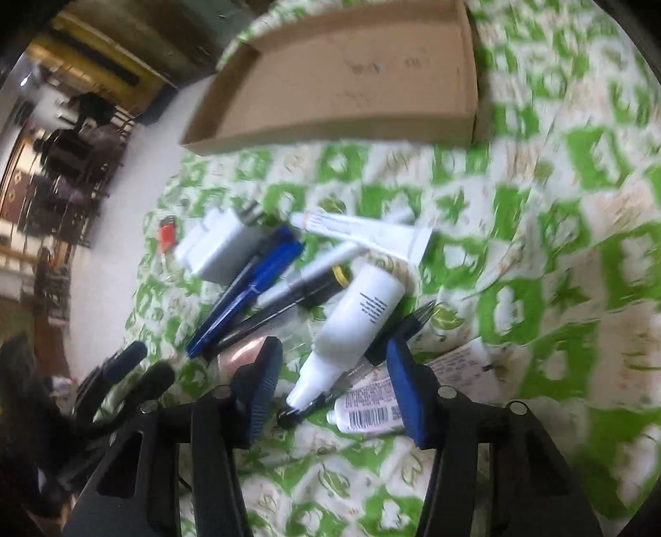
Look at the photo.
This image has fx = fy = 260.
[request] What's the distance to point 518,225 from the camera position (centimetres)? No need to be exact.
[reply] It's 12 cm away.
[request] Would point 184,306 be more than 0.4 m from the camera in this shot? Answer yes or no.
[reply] no
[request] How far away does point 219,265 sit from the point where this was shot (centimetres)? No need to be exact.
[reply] Estimated at 18 cm.
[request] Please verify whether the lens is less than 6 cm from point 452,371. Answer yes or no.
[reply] no
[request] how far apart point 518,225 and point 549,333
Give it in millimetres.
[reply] roughly 66 mm
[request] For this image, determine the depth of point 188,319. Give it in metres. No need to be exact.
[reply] Its depth is about 0.21 m.
